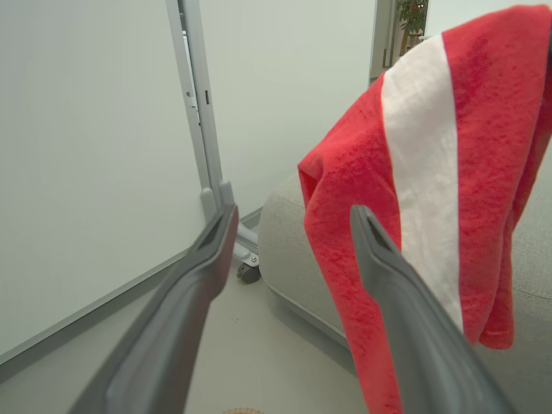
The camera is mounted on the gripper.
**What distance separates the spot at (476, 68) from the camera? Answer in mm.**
131 mm

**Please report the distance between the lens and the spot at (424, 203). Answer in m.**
0.155 m

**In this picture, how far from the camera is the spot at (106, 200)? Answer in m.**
0.626 m

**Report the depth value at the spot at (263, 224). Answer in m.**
0.590 m

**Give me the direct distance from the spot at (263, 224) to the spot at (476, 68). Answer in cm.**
48.7 cm

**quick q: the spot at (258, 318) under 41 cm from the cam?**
no

